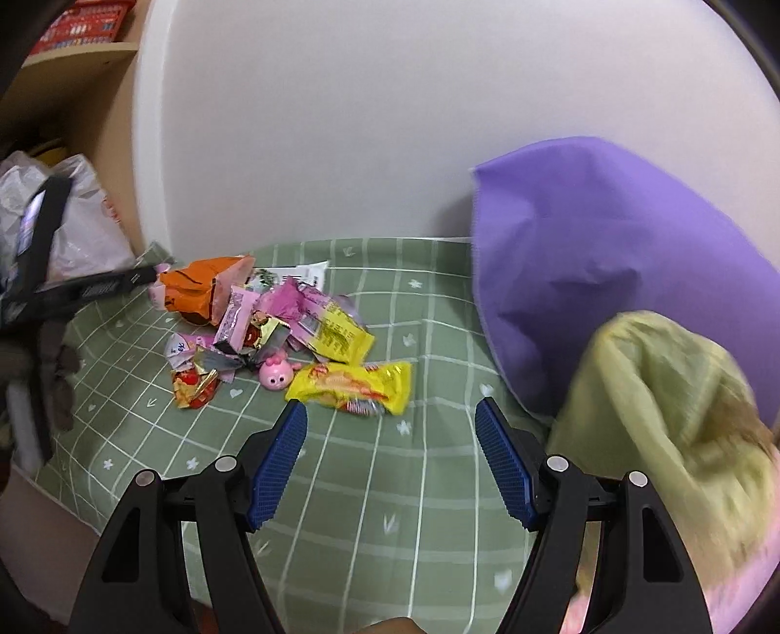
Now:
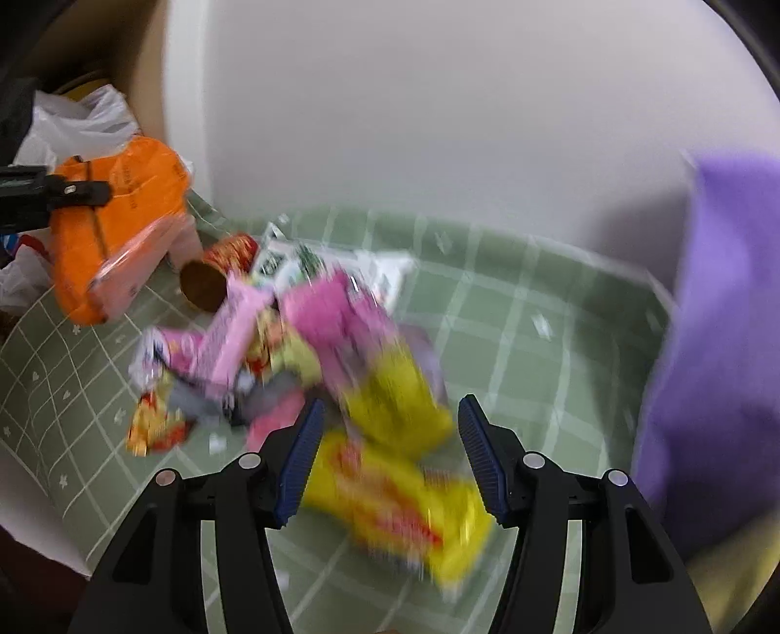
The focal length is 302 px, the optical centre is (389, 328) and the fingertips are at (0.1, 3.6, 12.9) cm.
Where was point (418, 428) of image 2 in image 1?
[357, 345]
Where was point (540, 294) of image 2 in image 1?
[410, 267]
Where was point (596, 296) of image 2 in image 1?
[442, 260]
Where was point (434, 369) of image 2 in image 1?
[356, 316]
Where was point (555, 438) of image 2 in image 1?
[431, 334]
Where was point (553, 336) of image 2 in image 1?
[422, 286]
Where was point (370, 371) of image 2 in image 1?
[322, 324]
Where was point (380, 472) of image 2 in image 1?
[341, 371]
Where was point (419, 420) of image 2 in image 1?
[357, 340]
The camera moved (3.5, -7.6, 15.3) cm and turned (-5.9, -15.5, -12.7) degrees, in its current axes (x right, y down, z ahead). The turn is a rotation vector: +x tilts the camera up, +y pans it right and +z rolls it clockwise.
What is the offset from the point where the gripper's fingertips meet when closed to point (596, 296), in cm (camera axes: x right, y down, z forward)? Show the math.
Match in image 1: (442, 260)
Lens distortion: too large to triangulate
Depth ≈ 19.9 cm
Right of the camera ≈ 16.6 cm
Down from the camera ≈ -2.5 cm
Offset = (right, down, depth) - fingertips = (16.6, -2.5, 19.9) - (0.1, 3.6, 12.9) = (16.5, -6.1, 7.0) cm
Is that point where the fingertips would close? no
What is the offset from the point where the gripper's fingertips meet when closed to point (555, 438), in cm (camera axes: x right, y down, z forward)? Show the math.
Match in image 1: (431, 334)
Lens distortion: too large to triangulate
Depth ≈ 15.8 cm
Right of the camera ≈ 10.3 cm
Down from the camera ≈ 6.9 cm
Offset = (right, down, depth) - fingertips = (10.3, 6.9, 15.8) - (0.1, 3.6, 12.9) = (10.2, 3.3, 2.9) cm
Is that point where the fingertips would close? no
